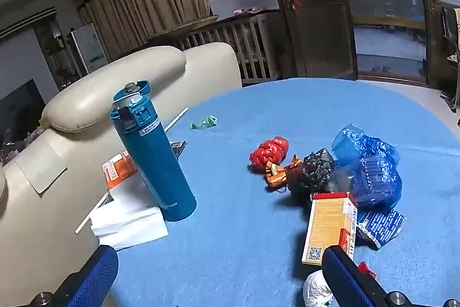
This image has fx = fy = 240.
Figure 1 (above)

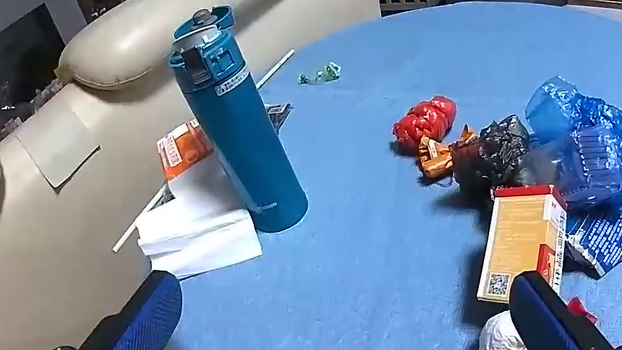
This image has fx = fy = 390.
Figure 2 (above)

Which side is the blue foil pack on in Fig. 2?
Right.
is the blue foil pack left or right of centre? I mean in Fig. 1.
Right.
